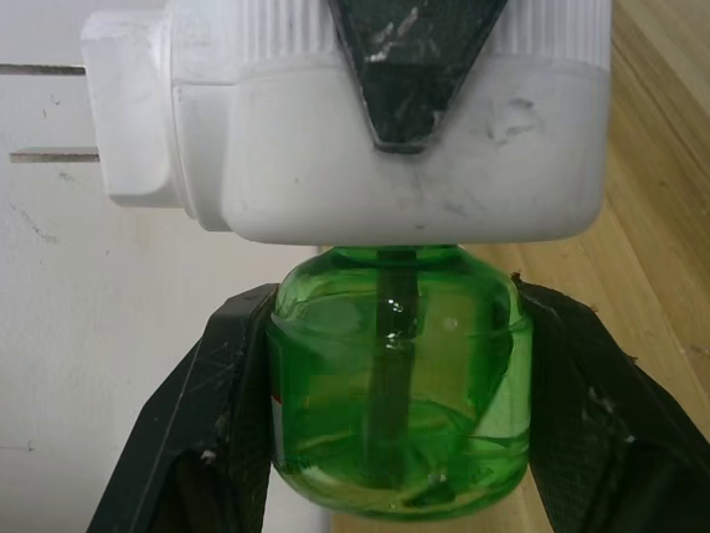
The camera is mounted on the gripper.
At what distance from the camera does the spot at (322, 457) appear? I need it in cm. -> 7.1 centimeters.
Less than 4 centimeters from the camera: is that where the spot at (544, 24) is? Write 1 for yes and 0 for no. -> 0
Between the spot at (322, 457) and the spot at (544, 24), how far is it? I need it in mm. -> ~63 millimeters
